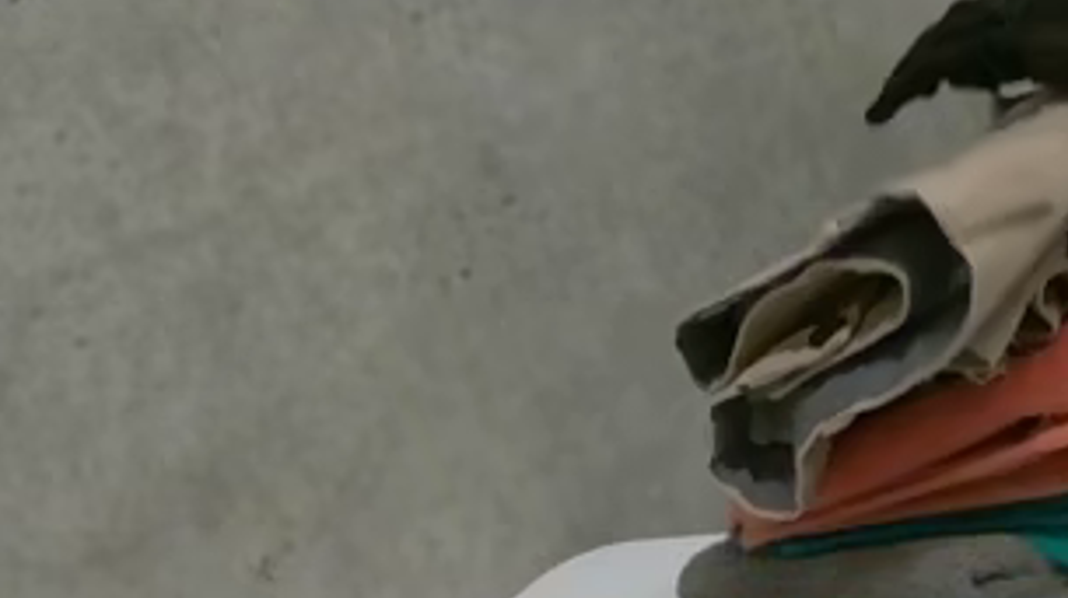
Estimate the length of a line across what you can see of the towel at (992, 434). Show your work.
True span ≈ 5.2 cm
Edge pixels: (968, 381), (1023, 498)
Apparent span = √((1023 − 968)² + (498 − 381)²) = 129 px
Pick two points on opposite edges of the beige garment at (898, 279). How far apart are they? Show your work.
True span ≈ 7.1 cm
Edge pixels: (857, 216), (956, 368)
Apparent span = √((956 − 857)² + (368 − 216)²) = 181 px
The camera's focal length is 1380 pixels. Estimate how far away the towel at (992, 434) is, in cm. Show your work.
Distance = focal length × true span ÷ apparent span = 1380 × 5.2 ÷ 129 = 55.6 cm
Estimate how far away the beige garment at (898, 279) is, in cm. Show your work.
Distance = focal length × true span ÷ apparent span = 1380 × 7.1 ÷ 181 = 54.1 cm
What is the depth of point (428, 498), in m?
0.88
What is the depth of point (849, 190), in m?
1.38
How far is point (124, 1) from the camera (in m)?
0.77
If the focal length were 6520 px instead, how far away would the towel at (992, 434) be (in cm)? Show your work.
Distance = focal length × true span ÷ apparent span = 6520 × 5.2 ÷ 129 = 262.8 cm
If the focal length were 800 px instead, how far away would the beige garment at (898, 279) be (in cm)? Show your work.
Distance = focal length × true span ÷ apparent span = 800 × 7.1 ÷ 181 = 31.4 cm
